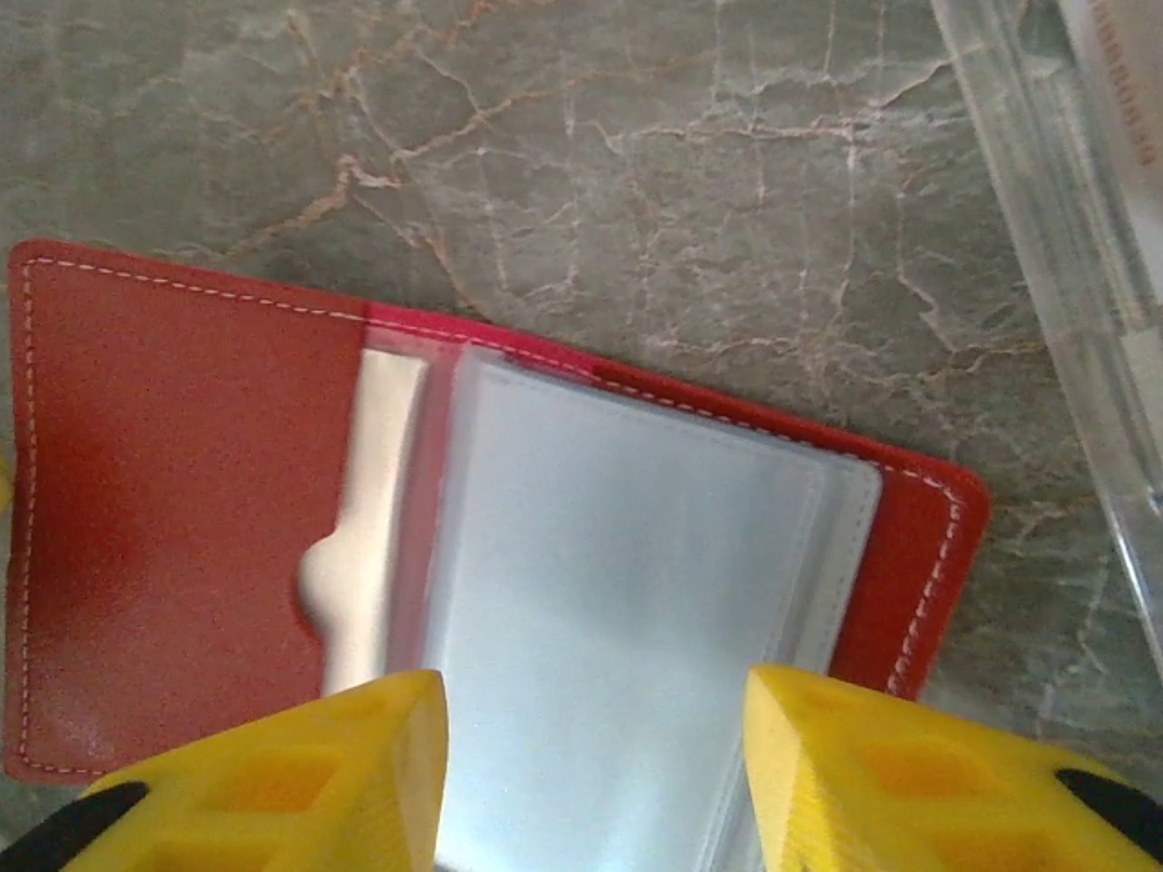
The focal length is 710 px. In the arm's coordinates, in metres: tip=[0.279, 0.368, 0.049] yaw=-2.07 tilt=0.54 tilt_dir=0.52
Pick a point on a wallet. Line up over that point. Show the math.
Wallet: pixel (184, 395)
Going straight down, the gripper lands at: (649, 635)
Gap right in the image ≈ -0.078 m
Gap up in the image ≈ 0.036 m
Image right, in the arm's axes = (cos(yaw), sin(yaw)) = (cos(-2.07), sin(-2.07)) = (-0.479, -0.878)
Image up, in the arm's axes = (-sin(yaw), cos(yaw)) = (0.878, -0.479)
Move = gap right · image right + gap up · image up = -0.078 · (-0.479, -0.878) + 0.036 · (0.878, -0.479) = (0.069, 0.051) m
Goal = tip + move = (0.279, 0.368) + (0.069, 0.051) = (0.348, 0.419) m
Distance to move = √(0.069² + 0.051²) = 0.086 m
Lined up before the move (within 0.02 m)? 0.086 ≥ 0.02, so no
